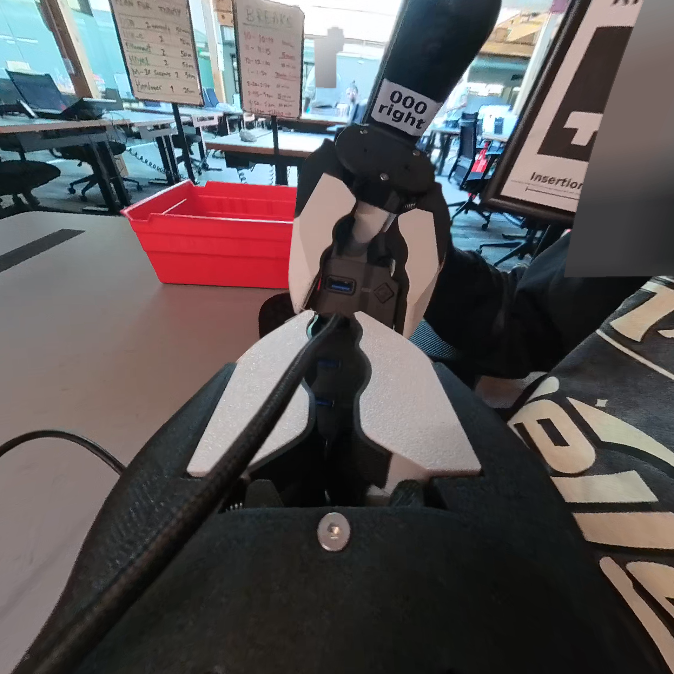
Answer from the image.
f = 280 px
Point column 98, row 498 appears at a camera distance of 191 mm.
Point column 122, row 218 is farther from the camera than point column 19, row 596 by 472 mm.
The photo places point column 272, row 9 at a depth of 1001 mm.
The z-distance from the camera to point column 34, row 57 is 3686 mm.
Looking through the camera, point column 667, row 507 is about 148 mm away.
